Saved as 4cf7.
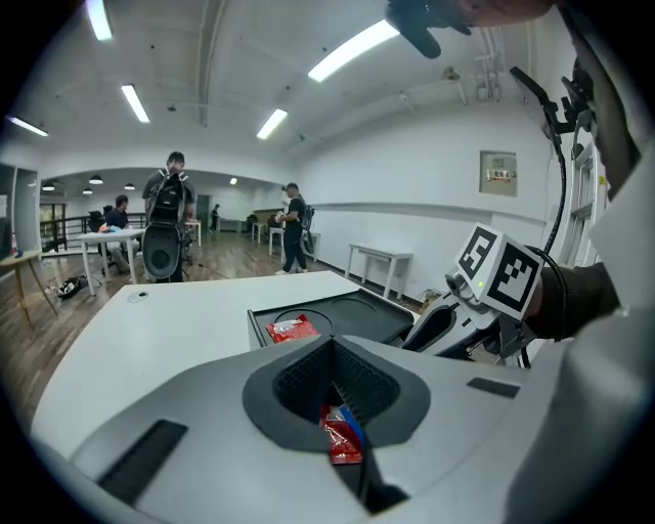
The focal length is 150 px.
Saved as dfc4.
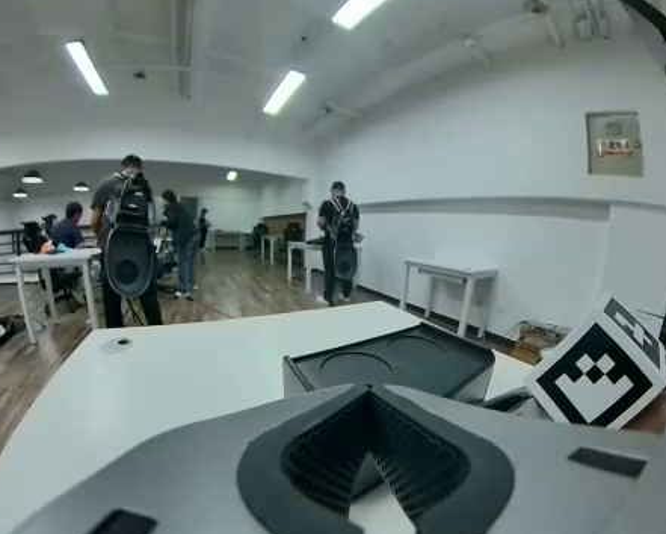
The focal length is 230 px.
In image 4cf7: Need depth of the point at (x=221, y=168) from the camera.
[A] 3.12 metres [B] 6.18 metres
A
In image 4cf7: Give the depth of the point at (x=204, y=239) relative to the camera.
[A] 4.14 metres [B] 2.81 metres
A
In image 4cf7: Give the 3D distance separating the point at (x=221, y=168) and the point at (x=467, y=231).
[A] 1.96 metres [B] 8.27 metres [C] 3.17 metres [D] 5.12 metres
D
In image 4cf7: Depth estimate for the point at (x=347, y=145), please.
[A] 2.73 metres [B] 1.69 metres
A
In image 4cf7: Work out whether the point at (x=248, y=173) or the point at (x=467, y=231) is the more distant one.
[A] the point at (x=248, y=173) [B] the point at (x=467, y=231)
A
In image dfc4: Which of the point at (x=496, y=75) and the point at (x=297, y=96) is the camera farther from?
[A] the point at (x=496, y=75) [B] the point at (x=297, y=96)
B
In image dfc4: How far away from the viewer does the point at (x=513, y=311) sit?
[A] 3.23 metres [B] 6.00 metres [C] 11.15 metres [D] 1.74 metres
D
